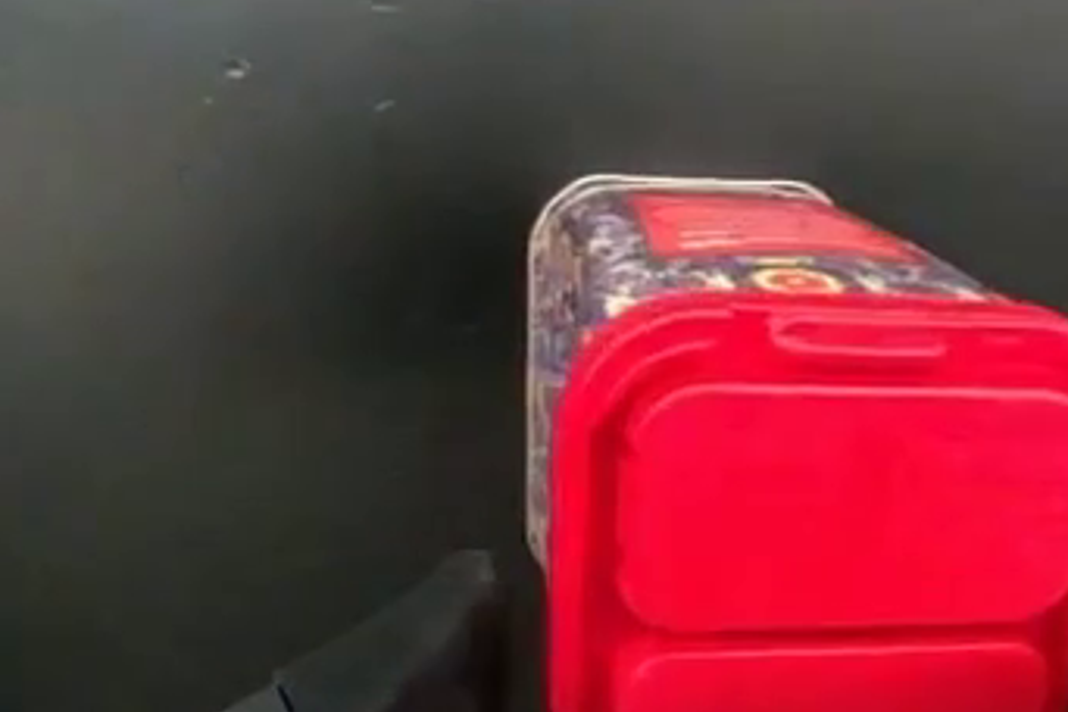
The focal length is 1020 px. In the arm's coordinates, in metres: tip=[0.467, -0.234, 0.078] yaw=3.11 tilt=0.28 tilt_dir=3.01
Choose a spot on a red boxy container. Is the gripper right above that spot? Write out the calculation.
Red boxy container: pixel (835, 432)
Where the gripper would land: (774, 605)
Error right in the picture ~ -0.003 m
Error up in the picture ~ 0.028 m
Picture right, in the arm's axes = (cos(yaw), sin(yaw)) = (cos(3.11), sin(3.11)) = (-1.000, 0.032)
Picture up, in the arm's axes = (-sin(yaw), cos(yaw)) = (-0.032, -1.000)
Move = error right * picture right + error up * picture up = -0.003 * (-1.000, 0.032) + 0.028 * (-0.032, -1.000) = (0.002, -0.028) m
New position = tip + move = (0.467, -0.234) + (0.002, -0.028) = (0.469, -0.262) m
Distance to move = sqrt(0.002**2 + (-0.028)**2) = 0.028 m
Lined up (within 0.02 m)? 0.028 >= 0.02, so no
